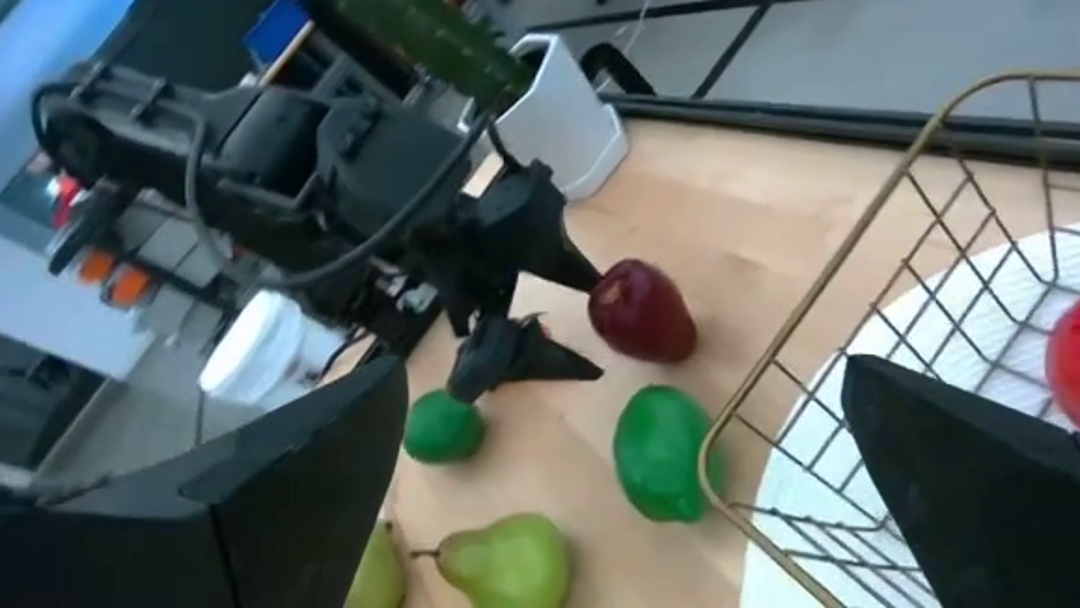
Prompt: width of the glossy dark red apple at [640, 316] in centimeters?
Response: A grasp on the glossy dark red apple at [640, 316] requires a jaw opening of about 8.5cm.

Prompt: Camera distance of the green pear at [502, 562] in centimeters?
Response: From the look of it, the green pear at [502, 562] is 38.9cm from the camera.

